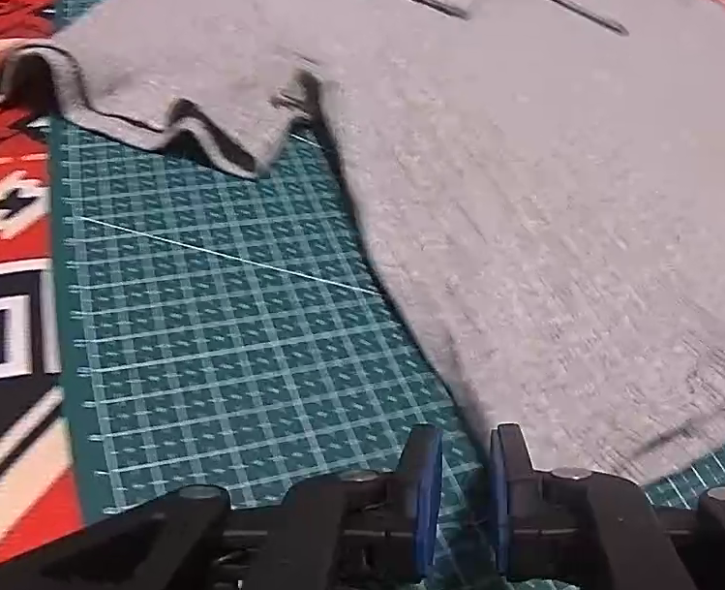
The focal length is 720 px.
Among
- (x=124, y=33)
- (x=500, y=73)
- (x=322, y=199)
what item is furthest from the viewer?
(x=500, y=73)

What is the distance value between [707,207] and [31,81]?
0.967 ft

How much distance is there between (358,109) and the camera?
28.8 cm

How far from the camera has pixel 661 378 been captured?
210 mm

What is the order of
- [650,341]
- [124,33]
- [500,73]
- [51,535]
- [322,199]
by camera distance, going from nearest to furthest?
[51,535]
[650,341]
[322,199]
[124,33]
[500,73]

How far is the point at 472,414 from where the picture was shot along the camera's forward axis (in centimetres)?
18.8

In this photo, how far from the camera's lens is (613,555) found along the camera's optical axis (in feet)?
0.259

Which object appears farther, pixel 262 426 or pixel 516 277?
pixel 516 277

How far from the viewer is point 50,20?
1.032 feet

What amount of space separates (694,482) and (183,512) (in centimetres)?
15.1

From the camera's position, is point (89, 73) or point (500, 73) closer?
point (89, 73)

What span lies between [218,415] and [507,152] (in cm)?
16.9

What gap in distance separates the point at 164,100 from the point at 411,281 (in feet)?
0.403

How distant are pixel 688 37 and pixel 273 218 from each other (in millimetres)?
368

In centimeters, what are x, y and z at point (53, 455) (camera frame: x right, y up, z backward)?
(-7.7, -3.9, -16.3)

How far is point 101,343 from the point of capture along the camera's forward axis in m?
0.189

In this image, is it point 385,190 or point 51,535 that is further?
point 385,190

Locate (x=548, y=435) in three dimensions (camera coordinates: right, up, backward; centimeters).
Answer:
(4.9, -3.8, -18.5)

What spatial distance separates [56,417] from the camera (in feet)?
0.562

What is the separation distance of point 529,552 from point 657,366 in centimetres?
13.6

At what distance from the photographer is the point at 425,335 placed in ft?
0.672

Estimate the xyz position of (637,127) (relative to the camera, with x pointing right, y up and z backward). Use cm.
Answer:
(13.4, 8.3, -33.0)

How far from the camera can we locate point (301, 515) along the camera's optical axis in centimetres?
9.5
